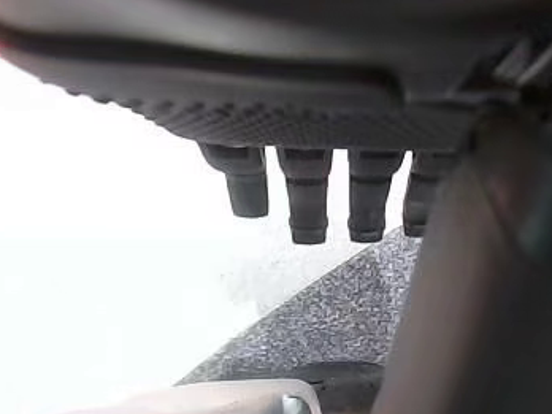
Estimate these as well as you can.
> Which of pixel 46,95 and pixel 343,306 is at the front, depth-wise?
Pixel 343,306.
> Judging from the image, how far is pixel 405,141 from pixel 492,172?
2 centimeters.
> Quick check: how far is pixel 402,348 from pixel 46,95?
57 centimeters.
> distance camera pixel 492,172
6 centimeters.
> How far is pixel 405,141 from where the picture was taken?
8 centimeters.
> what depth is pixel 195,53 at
6 centimeters.
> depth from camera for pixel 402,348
7 centimeters.
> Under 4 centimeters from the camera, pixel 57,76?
Nope.
